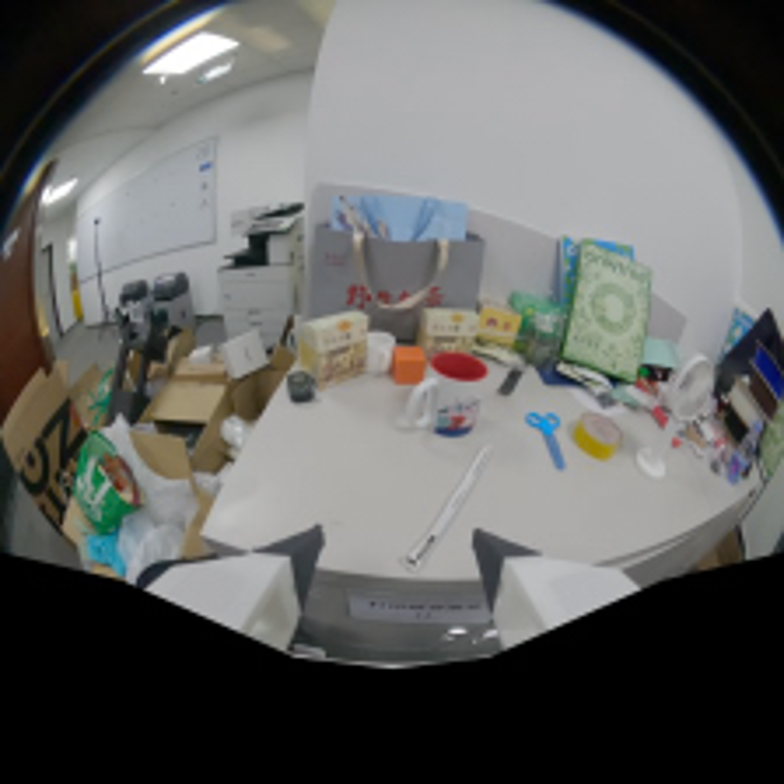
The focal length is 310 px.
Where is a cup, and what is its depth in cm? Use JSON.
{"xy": [446, 400], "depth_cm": 39.4}
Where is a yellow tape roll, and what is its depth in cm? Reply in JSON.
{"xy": [593, 435], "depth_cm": 38.5}
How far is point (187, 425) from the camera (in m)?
1.292
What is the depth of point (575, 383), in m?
0.568
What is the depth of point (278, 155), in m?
1.978
